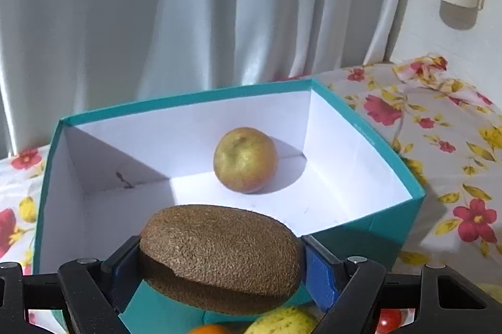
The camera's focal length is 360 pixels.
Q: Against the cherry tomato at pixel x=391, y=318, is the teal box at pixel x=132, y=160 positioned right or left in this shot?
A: left
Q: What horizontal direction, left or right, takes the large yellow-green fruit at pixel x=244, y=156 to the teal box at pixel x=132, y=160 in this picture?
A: left
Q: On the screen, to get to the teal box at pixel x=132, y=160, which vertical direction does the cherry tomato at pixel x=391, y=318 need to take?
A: up
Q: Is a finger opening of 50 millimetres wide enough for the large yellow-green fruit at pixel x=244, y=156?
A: Nope.
